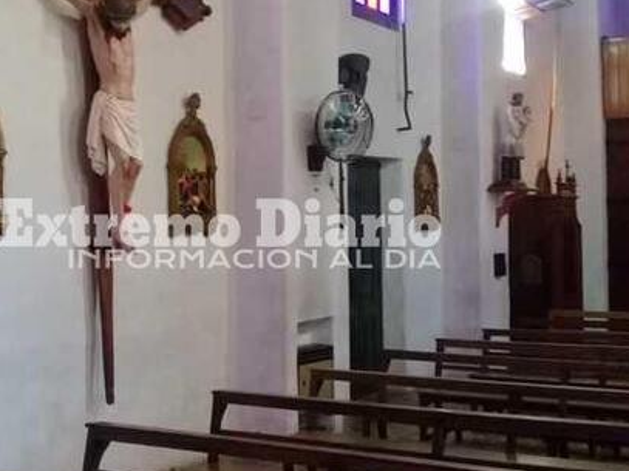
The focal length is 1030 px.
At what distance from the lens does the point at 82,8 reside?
5.73m

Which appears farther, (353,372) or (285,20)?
(285,20)

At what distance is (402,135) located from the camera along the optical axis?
982 centimetres

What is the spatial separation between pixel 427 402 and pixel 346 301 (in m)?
2.70

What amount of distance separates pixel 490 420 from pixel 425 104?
6.43 metres

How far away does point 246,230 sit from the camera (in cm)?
729

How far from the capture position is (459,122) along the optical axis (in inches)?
417

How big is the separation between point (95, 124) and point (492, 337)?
5133 mm

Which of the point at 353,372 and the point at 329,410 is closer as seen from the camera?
the point at 329,410

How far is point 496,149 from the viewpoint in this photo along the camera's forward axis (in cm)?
1107

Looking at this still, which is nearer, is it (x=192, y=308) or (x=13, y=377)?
(x=13, y=377)

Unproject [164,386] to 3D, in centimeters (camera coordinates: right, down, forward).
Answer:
(-97, 98, 658)

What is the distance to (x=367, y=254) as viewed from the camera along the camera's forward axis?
31.2 feet

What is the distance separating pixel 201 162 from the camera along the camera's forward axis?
273 inches

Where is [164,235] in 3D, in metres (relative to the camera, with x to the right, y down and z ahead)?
(-0.97, 0.00, 6.56)

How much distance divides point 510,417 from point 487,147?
6760mm

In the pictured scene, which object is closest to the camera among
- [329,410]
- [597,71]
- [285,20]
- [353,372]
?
[329,410]

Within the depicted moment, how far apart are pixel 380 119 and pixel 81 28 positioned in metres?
4.08

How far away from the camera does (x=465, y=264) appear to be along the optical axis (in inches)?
411

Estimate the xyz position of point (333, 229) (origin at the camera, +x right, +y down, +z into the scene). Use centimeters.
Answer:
(14, -5, 819)

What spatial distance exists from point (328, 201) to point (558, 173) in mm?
6144

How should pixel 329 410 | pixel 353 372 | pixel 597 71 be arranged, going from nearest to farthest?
pixel 329 410 < pixel 353 372 < pixel 597 71

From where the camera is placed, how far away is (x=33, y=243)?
5.53m
